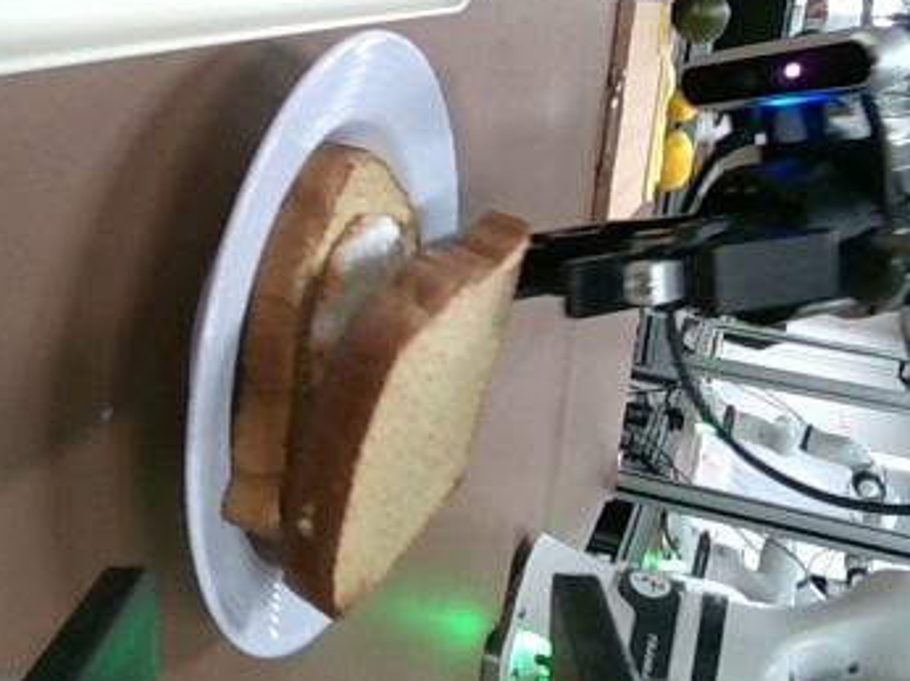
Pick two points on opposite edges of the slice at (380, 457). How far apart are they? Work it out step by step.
Physical size ~ 11.7 cm
Endpoints: (328, 613), (450, 249)
Size in pixels = sqrt((450 - 328)**2 + (613 - 249)**2) = 384 px
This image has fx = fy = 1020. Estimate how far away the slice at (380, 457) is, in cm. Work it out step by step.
Distance from the camera = focal length * physical size / size in pixels = 1020 * 11.7 / 384 = 31.1 cm
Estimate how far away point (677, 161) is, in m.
1.301
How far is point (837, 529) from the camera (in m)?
1.523
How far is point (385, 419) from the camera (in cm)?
28.7
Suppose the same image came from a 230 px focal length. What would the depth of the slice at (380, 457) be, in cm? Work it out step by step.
Distance from the camera = focal length * physical size / size in pixels = 230 * 11.7 / 384 = 7.0 cm
